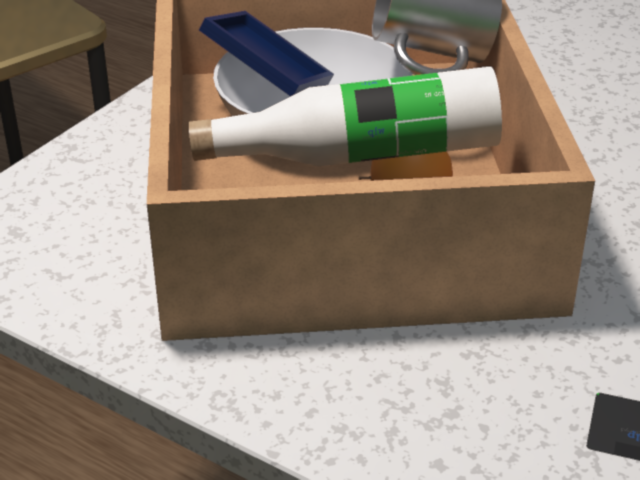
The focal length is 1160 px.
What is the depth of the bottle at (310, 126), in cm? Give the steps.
Real size: about 23.1 cm
Endpoints: (190, 141), (500, 105)
Apparent size = sqrt((500 - 190)^2 + (141 - 105)^2) = 312 px
Depth = focal length * real size / apparent size = 1160 * 23.1 / 312 = 85.9 cm
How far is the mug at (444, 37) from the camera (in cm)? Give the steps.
Real size: about 10.2 cm
Endpoints: (373, 37), (495, 37)
Apparent size = 495 - 373 = 122 px
Depth = focal length * real size / apparent size = 1160 * 10.2 / 122 = 97.0 cm
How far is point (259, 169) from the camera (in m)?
1.002
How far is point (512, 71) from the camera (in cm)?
93.5
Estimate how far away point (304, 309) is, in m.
0.824
